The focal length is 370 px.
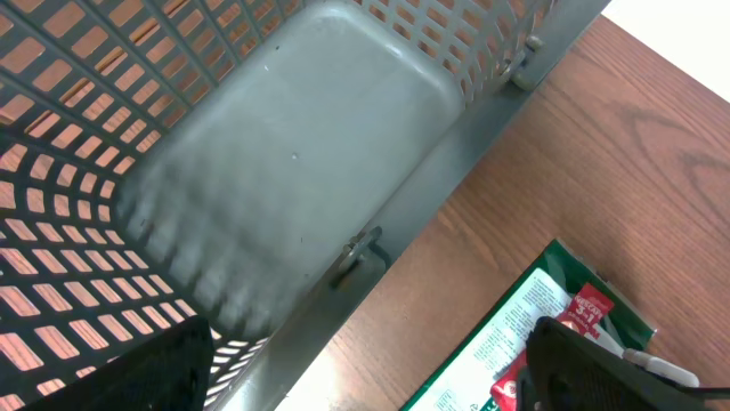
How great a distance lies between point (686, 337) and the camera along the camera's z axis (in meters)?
0.393

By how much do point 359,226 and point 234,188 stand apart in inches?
5.66

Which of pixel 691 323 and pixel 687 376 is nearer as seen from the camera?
pixel 687 376

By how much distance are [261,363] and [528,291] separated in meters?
0.318

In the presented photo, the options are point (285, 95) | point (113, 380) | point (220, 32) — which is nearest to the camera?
point (113, 380)

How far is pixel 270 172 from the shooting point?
0.411 metres

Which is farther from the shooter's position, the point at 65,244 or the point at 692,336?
the point at 692,336

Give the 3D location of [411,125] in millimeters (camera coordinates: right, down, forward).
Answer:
(50, -94, 426)

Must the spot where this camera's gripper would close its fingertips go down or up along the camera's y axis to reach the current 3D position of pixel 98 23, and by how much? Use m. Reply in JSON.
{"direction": "up", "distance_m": 0.161}

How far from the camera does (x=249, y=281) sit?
0.387 metres

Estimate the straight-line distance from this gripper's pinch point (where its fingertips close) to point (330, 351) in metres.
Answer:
0.319

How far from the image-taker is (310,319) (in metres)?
0.175

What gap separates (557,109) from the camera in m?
0.450

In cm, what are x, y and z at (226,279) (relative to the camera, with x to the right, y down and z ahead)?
(-14.8, 7.6, 38.7)

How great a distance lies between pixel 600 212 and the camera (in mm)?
422

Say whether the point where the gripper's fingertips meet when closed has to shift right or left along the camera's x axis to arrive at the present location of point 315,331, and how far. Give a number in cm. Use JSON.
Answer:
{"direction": "left", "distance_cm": 2.4}

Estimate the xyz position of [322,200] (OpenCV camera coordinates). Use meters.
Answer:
(-0.049, -0.007, 0.406)

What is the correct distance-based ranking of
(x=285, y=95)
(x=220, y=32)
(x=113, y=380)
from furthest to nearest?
(x=285, y=95) > (x=220, y=32) > (x=113, y=380)

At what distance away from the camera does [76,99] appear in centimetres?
28.7

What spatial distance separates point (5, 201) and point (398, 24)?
40.5cm

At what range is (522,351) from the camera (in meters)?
0.382

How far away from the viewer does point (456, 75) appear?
0.425m

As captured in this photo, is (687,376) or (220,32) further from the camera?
(220,32)

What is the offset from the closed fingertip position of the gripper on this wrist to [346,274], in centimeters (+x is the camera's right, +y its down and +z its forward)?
(-0.9, -0.1, 8.4)

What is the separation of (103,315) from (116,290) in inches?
1.53

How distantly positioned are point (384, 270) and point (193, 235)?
0.290 meters

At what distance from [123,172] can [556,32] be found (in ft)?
1.349
